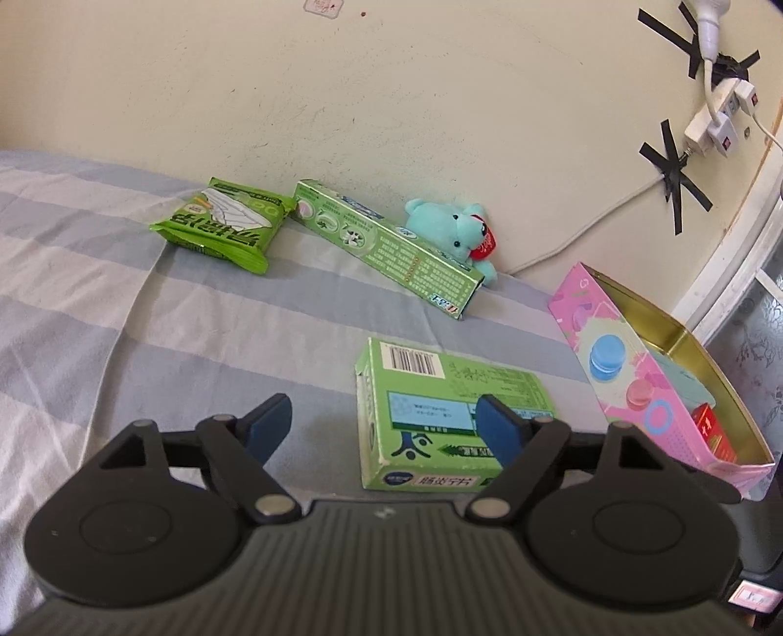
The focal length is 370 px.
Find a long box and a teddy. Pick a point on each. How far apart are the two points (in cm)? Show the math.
Long box: at (391, 245), depth ≈ 31.2 cm
Teddy: at (450, 231), depth ≈ 34.1 cm
Difference in the image plane ≈ 6.1 cm
Depth difference = 34.1 - 31.2 = 2.9 cm
Distance = sqrt(difference in the image plane^2 + depth difference^2) = sqrt(6.1^2 + 2.9^2) = 6.8 cm
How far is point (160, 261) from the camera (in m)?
0.218
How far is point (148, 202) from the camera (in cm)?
27.0
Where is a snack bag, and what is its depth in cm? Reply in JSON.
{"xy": [220, 226], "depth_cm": 24.1}
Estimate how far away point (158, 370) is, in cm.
15.9
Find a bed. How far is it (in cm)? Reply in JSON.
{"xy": [148, 313], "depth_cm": 18.1}
